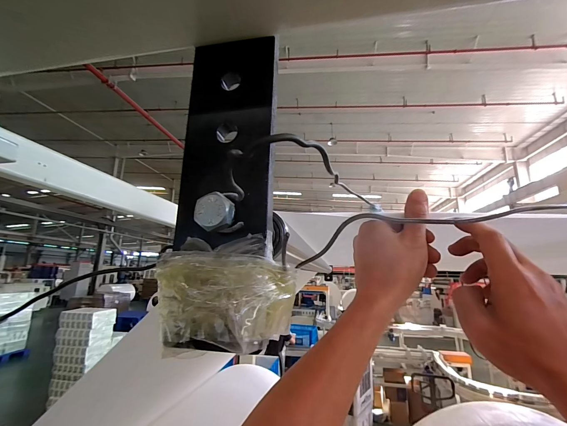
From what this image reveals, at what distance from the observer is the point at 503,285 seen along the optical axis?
22.3cm

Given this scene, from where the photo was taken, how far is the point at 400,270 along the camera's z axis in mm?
253

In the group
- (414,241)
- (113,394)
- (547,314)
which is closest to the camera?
(547,314)

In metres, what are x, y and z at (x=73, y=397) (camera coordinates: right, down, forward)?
(-0.755, 0.660, 1.006)

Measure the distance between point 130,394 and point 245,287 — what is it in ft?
4.758

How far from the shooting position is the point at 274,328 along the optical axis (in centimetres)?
18.6

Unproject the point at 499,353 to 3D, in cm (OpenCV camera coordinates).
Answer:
(16.7, 10.8, 21.6)

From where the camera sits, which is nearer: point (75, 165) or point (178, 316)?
point (178, 316)

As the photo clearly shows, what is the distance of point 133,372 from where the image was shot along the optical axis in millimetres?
1244

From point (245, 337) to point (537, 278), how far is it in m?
0.229

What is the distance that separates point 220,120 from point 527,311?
10.81 inches

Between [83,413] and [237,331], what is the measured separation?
4.275 ft

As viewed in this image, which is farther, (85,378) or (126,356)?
(126,356)

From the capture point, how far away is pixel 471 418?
1.725 m

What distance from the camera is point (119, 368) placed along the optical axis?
3.847ft

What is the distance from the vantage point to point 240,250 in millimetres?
190

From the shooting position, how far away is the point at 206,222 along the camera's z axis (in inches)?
7.37

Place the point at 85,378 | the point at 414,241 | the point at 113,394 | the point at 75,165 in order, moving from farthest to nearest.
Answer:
the point at 113,394, the point at 85,378, the point at 75,165, the point at 414,241

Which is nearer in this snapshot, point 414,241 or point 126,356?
point 414,241

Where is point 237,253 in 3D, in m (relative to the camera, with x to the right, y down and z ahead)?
(-0.031, 0.027, 0.190)

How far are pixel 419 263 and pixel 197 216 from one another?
0.656ft

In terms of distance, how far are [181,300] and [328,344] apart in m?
0.124

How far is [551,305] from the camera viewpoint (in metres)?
0.210
